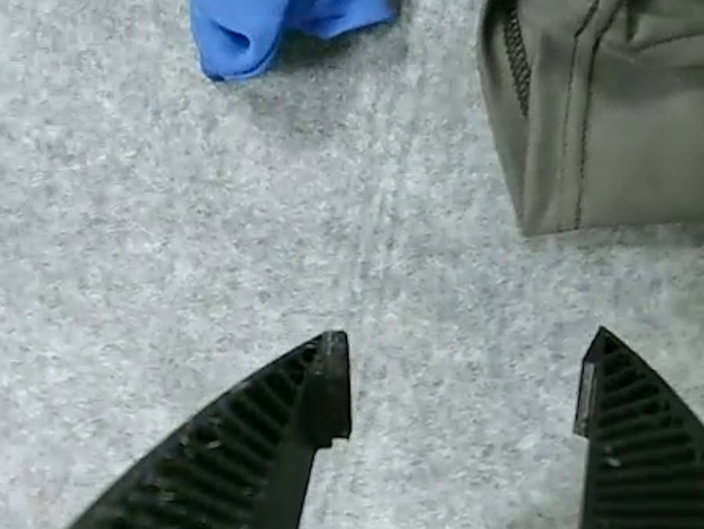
> i need the depth for pixel 95,202
~294 mm
> Camera distance of pixel 182,506?
~90 mm
> How far into the scene is pixel 130,460, counting from the camera?
~295 mm
